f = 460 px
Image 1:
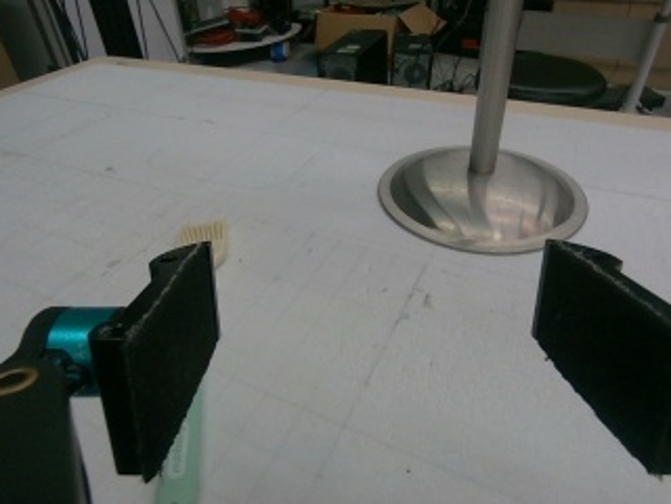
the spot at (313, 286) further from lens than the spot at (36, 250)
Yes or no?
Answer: no
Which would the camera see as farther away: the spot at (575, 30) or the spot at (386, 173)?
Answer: the spot at (575, 30)
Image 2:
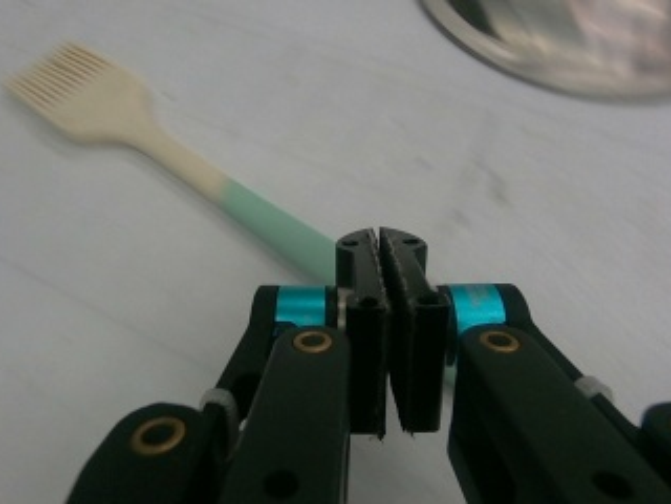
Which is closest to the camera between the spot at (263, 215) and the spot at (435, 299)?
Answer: the spot at (435, 299)
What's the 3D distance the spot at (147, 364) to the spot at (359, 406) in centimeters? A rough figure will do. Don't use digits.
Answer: seven centimetres
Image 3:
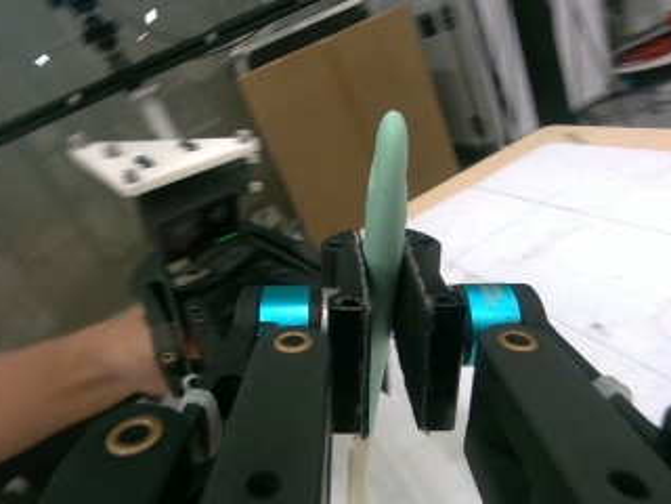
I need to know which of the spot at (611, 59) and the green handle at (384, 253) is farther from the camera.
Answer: the spot at (611, 59)
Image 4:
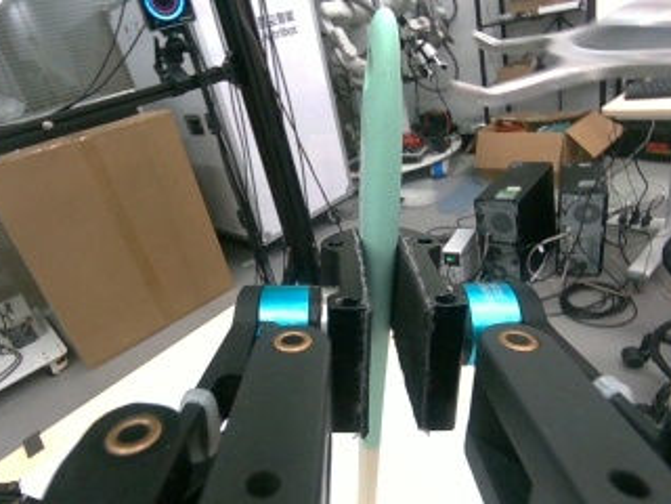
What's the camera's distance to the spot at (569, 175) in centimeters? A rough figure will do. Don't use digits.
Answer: one hundred seventy-three centimetres
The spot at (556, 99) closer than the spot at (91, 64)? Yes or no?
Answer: no
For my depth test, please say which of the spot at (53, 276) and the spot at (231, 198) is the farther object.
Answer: the spot at (231, 198)
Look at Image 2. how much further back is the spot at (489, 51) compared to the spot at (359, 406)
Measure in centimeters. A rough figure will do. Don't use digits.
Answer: ten centimetres
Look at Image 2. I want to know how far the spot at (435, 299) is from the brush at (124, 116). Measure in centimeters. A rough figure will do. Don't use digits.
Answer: fourteen centimetres
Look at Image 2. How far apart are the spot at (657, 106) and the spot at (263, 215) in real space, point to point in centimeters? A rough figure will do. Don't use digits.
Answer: fifteen centimetres
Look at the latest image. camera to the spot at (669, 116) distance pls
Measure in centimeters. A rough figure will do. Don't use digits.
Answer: one hundred twenty-four centimetres
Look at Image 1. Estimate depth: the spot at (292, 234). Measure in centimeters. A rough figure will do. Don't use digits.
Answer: thirty-one centimetres
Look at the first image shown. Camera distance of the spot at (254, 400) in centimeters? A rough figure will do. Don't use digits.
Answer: twenty-one centimetres
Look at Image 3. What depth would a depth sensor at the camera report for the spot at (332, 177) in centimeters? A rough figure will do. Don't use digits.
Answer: one hundred ninety-three centimetres
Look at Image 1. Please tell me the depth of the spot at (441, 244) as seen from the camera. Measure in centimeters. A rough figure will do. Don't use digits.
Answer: twenty-nine centimetres
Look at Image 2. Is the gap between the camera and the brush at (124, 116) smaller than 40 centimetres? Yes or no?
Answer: yes
